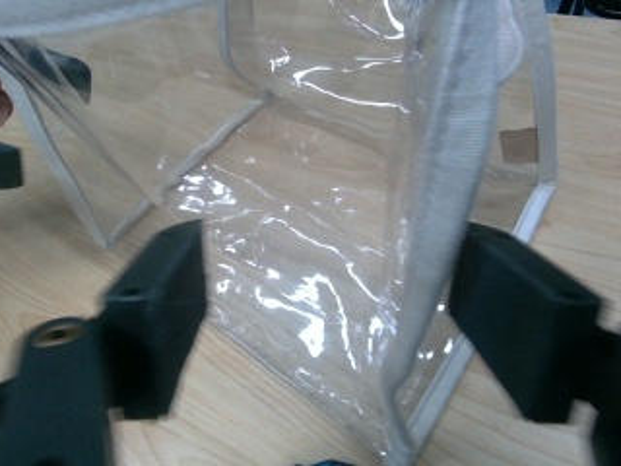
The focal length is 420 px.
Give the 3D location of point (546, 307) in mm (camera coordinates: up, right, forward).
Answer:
(-12, 39, 72)

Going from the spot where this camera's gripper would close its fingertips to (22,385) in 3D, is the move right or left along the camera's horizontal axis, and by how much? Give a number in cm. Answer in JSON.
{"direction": "left", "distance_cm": 4.1}

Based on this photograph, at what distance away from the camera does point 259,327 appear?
24.7cm

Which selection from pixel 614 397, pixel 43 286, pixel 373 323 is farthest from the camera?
pixel 43 286

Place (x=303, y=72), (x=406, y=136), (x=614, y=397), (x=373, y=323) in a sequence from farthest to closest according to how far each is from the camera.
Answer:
(x=303, y=72) → (x=406, y=136) → (x=373, y=323) → (x=614, y=397)

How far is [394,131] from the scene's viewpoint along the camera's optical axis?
13.29 inches

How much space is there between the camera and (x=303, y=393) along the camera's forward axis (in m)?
0.221

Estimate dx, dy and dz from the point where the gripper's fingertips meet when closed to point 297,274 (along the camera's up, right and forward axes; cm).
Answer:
(-2.0, -1.1, 15.4)

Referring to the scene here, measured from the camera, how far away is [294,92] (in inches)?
15.47

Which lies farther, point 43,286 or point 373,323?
point 43,286

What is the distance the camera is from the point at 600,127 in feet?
1.021

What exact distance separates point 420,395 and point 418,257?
0.470 feet

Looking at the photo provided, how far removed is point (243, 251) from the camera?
284 millimetres

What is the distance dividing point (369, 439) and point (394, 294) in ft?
0.266

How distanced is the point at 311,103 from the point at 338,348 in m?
0.230

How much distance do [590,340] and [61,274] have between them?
316 millimetres

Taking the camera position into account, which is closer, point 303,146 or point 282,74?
point 303,146

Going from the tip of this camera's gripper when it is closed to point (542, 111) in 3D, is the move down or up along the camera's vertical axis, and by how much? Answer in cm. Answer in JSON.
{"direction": "up", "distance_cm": 7.2}

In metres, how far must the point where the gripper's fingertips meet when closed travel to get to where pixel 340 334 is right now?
0.136

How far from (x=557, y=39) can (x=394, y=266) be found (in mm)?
285

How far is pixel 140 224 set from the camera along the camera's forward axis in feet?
1.025

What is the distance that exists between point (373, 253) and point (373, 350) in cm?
6.4

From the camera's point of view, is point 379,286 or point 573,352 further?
point 379,286

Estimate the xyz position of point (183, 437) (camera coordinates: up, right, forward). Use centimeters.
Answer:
(-10.6, -6.6, 21.4)

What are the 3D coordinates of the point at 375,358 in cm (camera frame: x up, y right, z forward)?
(-6.7, 3.4, 22.7)

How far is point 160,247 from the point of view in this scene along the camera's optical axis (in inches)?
3.35

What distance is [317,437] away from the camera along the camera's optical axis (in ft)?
0.677
